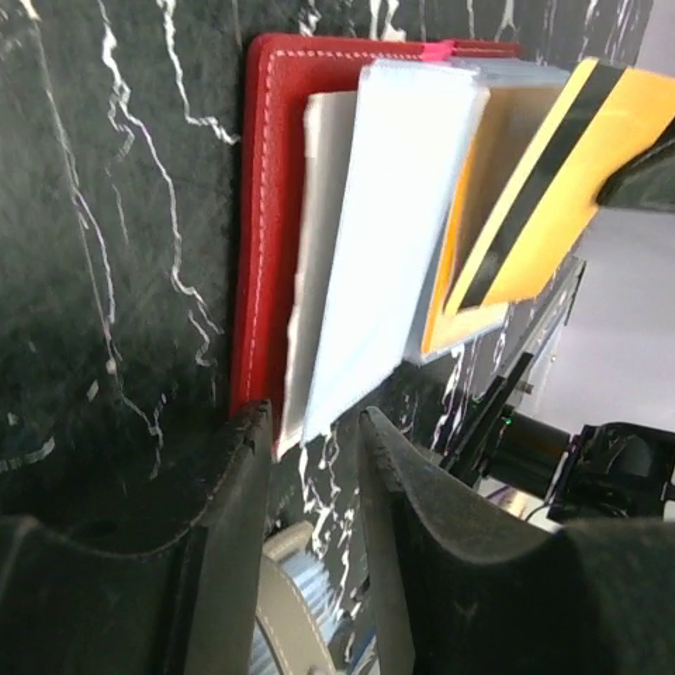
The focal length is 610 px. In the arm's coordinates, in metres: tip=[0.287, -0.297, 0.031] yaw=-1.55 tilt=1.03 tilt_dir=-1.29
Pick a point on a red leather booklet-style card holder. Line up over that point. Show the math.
Red leather booklet-style card holder: pixel (300, 66)
Spot straight below the gripper: (278, 401)
Error right in the picture: about 0.016 m
Error up in the picture: about 0.076 m
Picture right, in the arm's axes = (cos(yaw), sin(yaw)) = (cos(-1.55), sin(-1.55)) = (0.021, -1.000)
Picture up, in the arm's axes = (-sin(yaw), cos(yaw)) = (1.000, 0.021)
Move = error right * picture right + error up * picture up = 0.016 * (0.021, -1.000) + 0.076 * (1.000, 0.021) = (0.076, -0.014) m
Goal = tip + move = (0.287, -0.297) + (0.076, -0.014) = (0.363, -0.311) m
Distance to move = sqrt(0.076^2 + (-0.014)^2) = 0.077 m
Lined up to begin with (within 0.02 m)? 0.077 >= 0.02, so no
